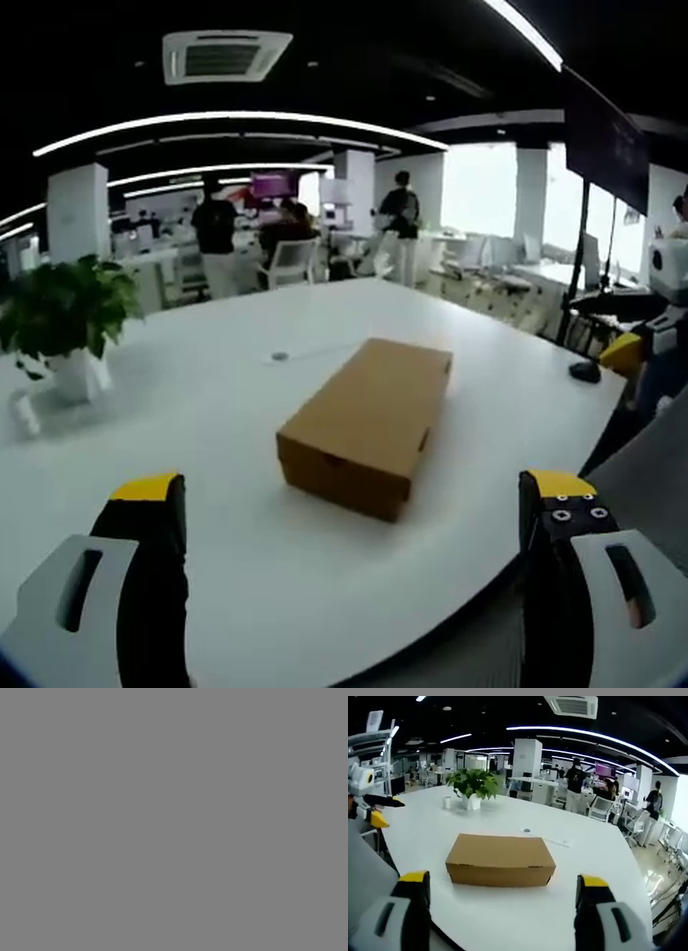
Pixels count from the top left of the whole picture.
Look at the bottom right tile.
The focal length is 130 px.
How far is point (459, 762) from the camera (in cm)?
594.1
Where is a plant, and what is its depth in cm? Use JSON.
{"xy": [472, 786], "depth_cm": 82.6}
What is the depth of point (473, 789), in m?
0.838
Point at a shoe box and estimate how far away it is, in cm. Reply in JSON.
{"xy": [500, 859], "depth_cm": 33.0}
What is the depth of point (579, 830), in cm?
72.8
